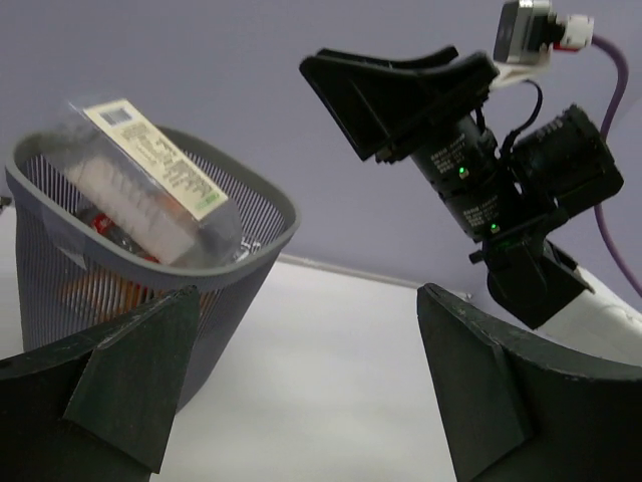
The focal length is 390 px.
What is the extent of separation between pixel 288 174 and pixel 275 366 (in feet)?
1.26

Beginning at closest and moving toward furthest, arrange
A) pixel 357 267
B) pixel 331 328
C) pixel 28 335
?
pixel 28 335 → pixel 331 328 → pixel 357 267

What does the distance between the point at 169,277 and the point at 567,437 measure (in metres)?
0.30

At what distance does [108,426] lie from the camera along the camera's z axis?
0.289 ft

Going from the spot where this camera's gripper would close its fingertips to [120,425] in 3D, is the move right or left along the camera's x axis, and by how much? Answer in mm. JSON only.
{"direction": "left", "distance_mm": 43}

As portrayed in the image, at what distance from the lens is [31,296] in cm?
38.7

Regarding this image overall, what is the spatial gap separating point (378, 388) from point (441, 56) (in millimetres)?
575

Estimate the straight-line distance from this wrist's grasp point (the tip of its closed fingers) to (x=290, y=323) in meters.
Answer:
0.62

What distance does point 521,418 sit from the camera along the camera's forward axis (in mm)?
73

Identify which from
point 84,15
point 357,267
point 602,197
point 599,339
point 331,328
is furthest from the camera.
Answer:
point 357,267

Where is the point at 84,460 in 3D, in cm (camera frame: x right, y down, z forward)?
(-4.9, 4.4, 8.0)

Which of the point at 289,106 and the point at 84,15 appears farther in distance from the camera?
the point at 289,106

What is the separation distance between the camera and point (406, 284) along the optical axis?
1.07 m

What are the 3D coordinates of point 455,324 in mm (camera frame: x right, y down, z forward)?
(36, 22, 108)

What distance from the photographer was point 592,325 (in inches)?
12.37

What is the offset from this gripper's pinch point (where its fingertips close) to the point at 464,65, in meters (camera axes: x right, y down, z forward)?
(0.095, -0.131, 0.097)

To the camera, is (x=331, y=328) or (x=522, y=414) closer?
(x=522, y=414)

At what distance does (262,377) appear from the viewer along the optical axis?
0.63m

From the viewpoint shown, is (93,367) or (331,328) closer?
(93,367)

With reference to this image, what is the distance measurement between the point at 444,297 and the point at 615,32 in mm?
943

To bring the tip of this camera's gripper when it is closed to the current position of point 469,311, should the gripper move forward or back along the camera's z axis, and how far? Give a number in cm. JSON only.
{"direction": "back", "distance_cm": 3.9}

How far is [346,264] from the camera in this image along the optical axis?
101.1 centimetres

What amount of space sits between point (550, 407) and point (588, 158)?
0.904ft

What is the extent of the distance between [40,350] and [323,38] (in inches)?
27.47

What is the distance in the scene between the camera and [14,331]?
0.52 meters

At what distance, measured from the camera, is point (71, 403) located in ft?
0.25

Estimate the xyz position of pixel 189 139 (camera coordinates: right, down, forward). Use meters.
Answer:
(-0.178, -0.142, 0.515)
